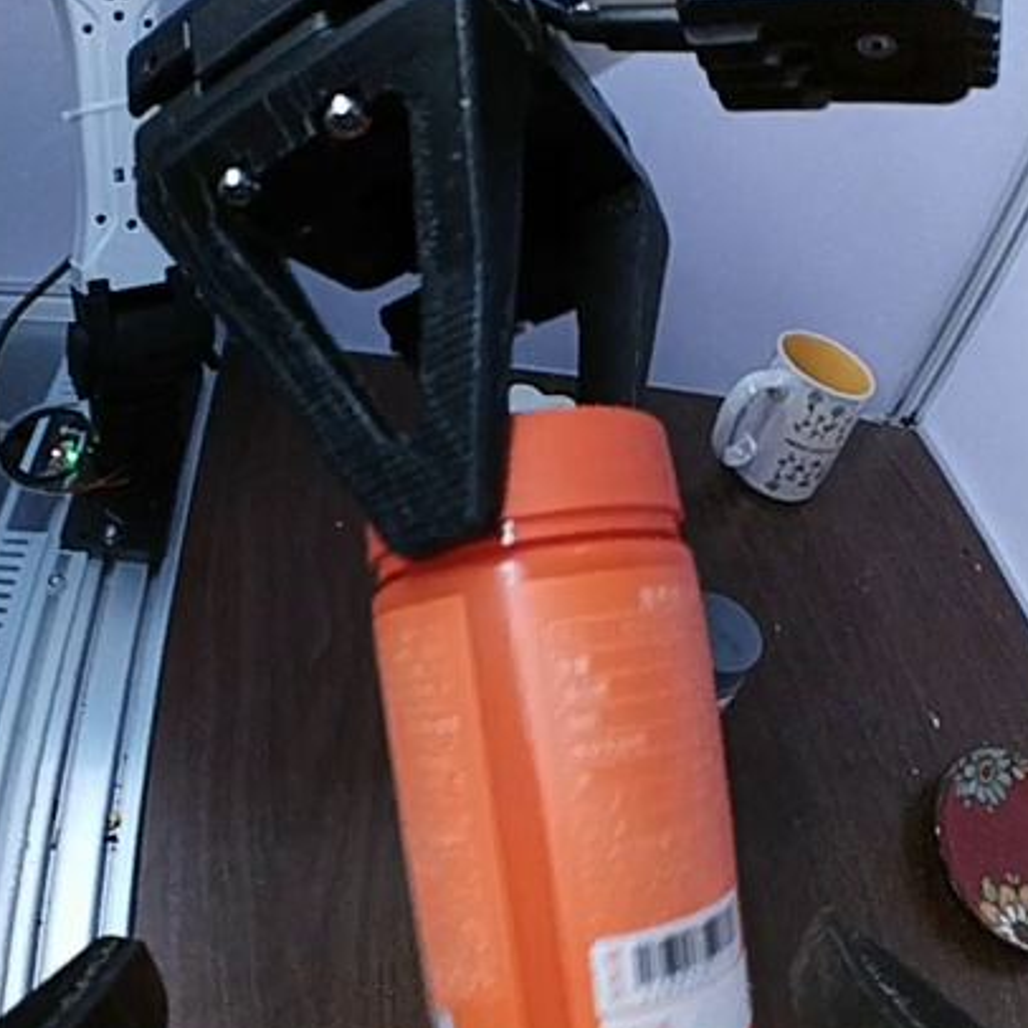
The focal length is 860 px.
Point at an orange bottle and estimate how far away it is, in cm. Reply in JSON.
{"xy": [545, 664], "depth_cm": 11.5}
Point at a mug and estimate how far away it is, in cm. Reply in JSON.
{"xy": [783, 429], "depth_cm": 63.8}
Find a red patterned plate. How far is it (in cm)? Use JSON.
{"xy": [1019, 852], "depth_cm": 47.2}
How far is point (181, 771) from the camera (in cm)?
42.6
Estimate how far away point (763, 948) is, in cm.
41.5
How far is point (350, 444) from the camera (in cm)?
12.2
